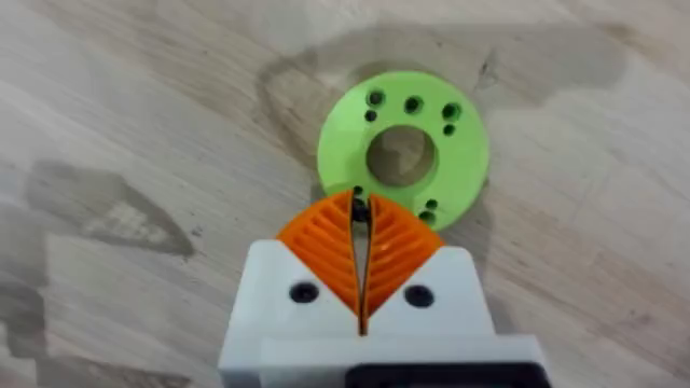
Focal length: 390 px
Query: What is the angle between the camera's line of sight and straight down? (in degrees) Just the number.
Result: 17
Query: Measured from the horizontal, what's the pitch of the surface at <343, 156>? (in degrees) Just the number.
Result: 2
